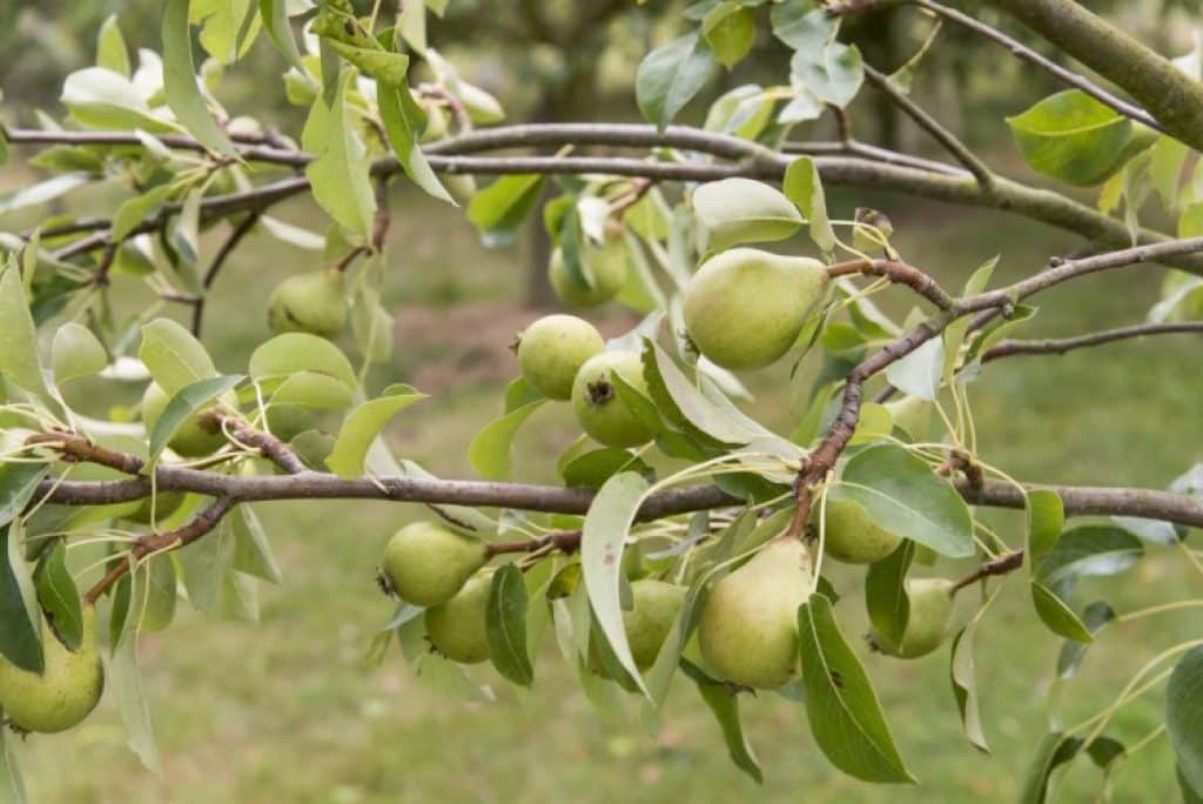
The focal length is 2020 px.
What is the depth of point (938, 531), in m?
0.674
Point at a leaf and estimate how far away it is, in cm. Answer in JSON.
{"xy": [610, 558], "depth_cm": 65.7}
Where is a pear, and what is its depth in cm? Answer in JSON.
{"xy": [758, 617], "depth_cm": 67.2}
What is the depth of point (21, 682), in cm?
74.2
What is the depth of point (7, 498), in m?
0.718
